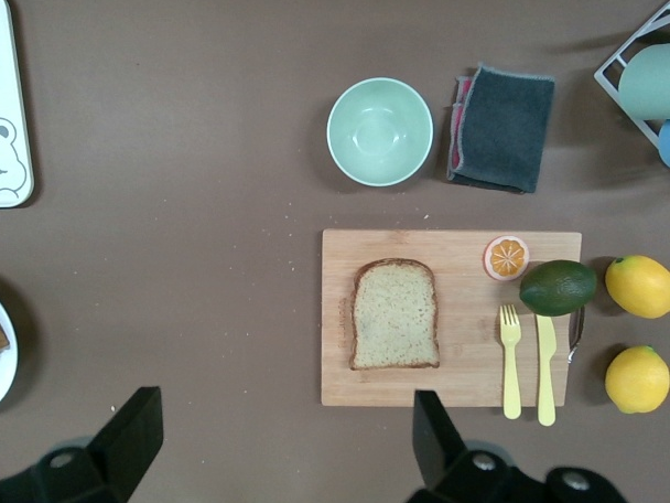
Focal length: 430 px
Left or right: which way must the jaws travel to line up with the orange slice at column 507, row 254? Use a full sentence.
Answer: To line up with the orange slice at column 507, row 254, the gripper must shift right.
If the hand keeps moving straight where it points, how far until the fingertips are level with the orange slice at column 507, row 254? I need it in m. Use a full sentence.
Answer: The fingertips would draw even with the orange slice at column 507, row 254 after a forward move of 0.370 m.
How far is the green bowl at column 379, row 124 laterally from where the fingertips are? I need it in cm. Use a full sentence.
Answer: Centering the tool tip on the green bowl at column 379, row 124 calls for a sideways translation of 8.6 cm to the right.
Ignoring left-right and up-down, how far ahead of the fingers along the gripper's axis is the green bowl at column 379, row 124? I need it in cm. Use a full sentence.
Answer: The gripper's remaining advance to be level with the green bowl at column 379, row 124 is 36.8 cm.
